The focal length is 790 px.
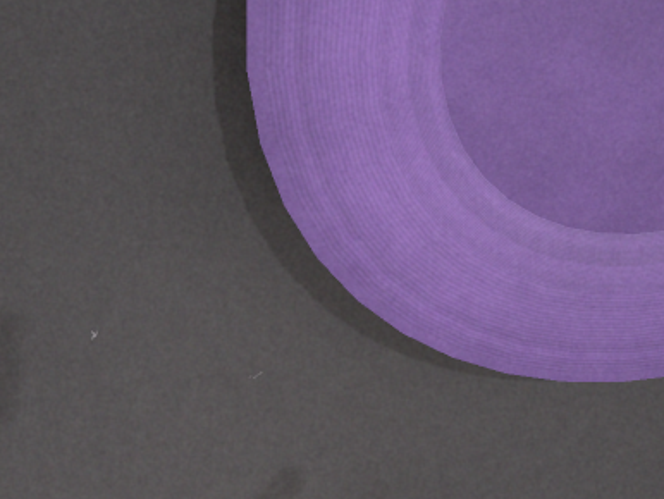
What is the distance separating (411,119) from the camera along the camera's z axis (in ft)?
0.544

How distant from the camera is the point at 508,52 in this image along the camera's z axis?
6.42 inches

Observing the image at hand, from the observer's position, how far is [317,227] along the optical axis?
0.171 metres

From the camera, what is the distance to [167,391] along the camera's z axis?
216 millimetres

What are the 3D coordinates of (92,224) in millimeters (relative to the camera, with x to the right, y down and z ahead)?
(-56, -6, 184)

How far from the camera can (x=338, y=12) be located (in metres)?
0.148

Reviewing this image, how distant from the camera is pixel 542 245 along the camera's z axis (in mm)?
188

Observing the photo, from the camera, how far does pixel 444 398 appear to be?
22.4cm

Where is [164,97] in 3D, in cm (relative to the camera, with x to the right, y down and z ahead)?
(-3.5, -3.2, 16.7)

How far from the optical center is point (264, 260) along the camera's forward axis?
0.633 feet
